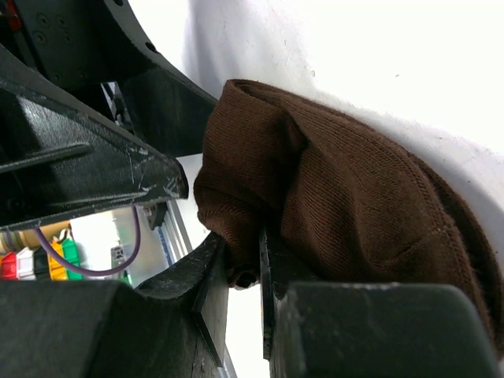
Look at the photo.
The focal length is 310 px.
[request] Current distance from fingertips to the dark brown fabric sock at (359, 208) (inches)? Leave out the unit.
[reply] 2.7
